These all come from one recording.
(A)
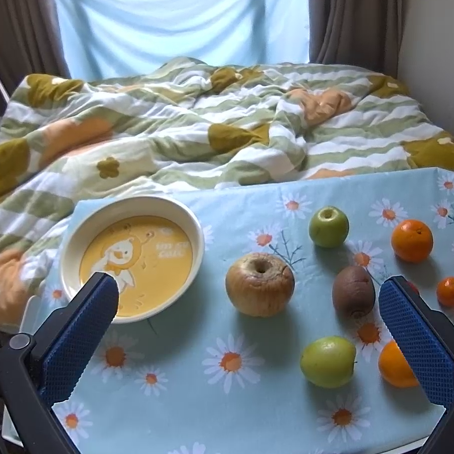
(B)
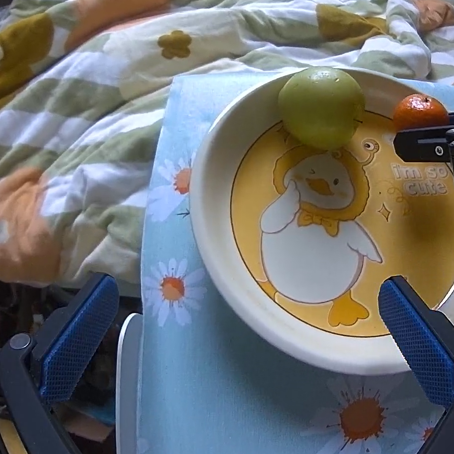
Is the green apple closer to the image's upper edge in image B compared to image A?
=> yes
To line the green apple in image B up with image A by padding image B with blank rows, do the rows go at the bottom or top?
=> top
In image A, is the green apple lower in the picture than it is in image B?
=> yes
